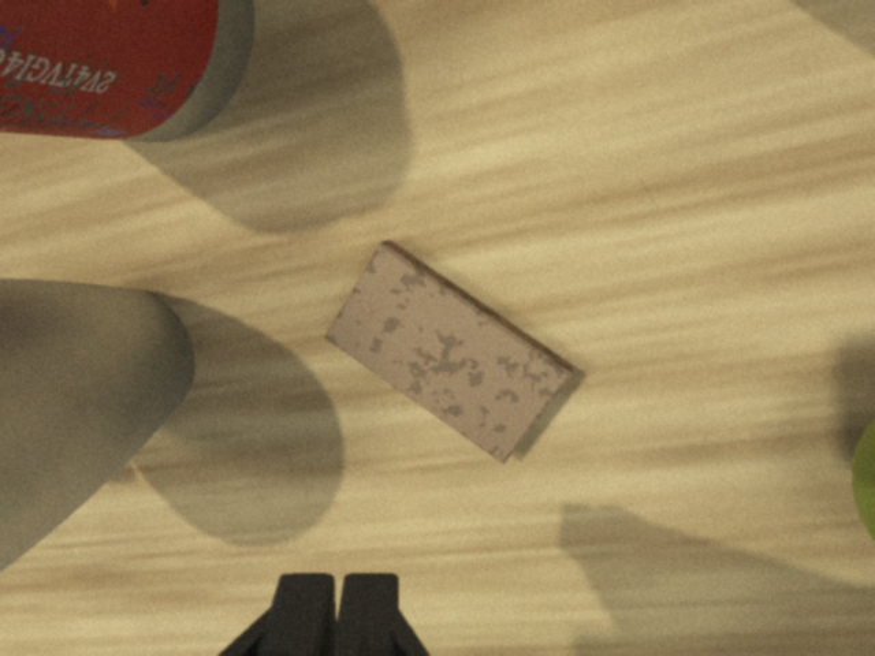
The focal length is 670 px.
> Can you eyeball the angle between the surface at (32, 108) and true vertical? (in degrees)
0 deg
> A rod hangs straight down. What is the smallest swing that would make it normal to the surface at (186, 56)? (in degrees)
90 deg
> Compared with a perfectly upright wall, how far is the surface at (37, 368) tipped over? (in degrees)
6 deg
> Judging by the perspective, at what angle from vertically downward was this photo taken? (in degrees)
19 deg
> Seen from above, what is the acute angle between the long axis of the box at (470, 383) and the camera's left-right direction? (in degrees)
32 deg
